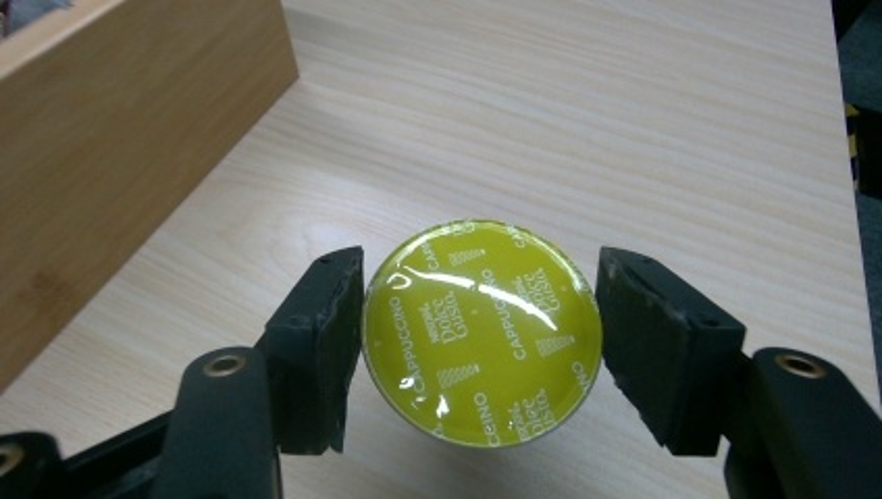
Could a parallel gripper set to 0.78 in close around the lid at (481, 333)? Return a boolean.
False
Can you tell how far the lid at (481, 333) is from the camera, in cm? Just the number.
8.3
